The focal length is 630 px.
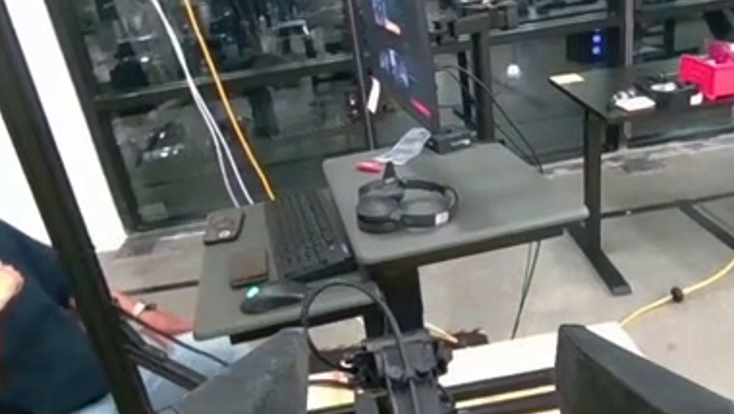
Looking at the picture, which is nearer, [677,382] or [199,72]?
[677,382]

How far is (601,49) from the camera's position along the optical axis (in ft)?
12.646

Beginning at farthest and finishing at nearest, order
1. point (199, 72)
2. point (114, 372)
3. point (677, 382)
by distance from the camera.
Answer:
point (199, 72), point (114, 372), point (677, 382)

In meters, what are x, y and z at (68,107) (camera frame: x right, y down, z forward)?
(-1.698, -0.563, 3.625)

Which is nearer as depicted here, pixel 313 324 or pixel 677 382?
pixel 677 382

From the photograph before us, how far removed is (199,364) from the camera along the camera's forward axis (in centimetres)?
100.1

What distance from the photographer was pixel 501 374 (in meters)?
1.001

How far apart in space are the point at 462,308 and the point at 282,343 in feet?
9.076

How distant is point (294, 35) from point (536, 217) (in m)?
2.878

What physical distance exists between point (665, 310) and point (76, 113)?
327.0 centimetres

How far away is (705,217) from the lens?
3.179 meters

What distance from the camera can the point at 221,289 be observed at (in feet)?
4.211

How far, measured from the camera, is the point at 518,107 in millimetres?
3933

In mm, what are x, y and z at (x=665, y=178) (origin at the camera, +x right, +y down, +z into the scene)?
(1779, -165, 3691)

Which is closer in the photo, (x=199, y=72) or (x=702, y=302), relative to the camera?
(x=702, y=302)

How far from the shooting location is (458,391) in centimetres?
96.2

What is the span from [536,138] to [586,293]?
1.496m

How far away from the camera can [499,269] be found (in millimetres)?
3056

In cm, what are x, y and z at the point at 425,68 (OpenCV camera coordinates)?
(10.9, -25.1, 116.0)

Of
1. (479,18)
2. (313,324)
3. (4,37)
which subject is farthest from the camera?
(479,18)

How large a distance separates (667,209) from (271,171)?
2301 millimetres

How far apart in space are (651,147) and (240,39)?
2.742 meters

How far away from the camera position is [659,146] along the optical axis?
4156 millimetres
